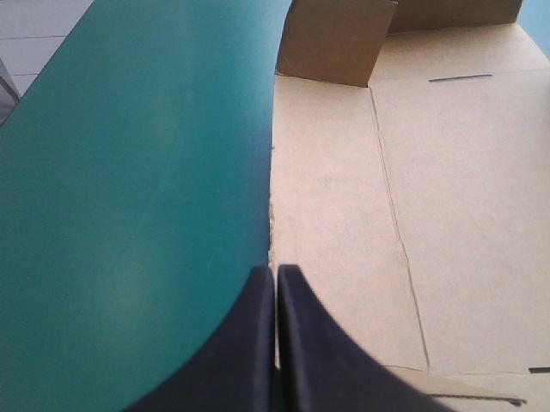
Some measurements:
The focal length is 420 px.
Prompt: between the spot at pixel (158,143) and the spot at pixel (304,283) which is further from camera
Response: the spot at pixel (158,143)

Prompt: How far from the camera would you say the spot at pixel (117,335) is?
Response: 28.4 cm

Prompt: Depth estimate for the spot at pixel (152,257), please.
Response: 32.8 cm

Prompt: Of the spot at pixel (94,276) and the spot at pixel (74,190), which has the smaller depth?
Response: the spot at pixel (94,276)

Prompt: From this vantage point, how far off is the spot at pixel (261,233)?
Response: 33.9 cm

Prompt: If you stretched a string from the spot at pixel (304,283) straight to the spot at pixel (152,257), how long would it be?
Response: 25.0 cm

Prompt: Between the spot at pixel (261,233) and the spot at pixel (117,335), what's the distance?
Response: 12.5 cm

Prompt: Taking depth into account, what's the distance between the spot at pixel (94,276) and the spot at pixel (158,143)?
Response: 15.6 cm

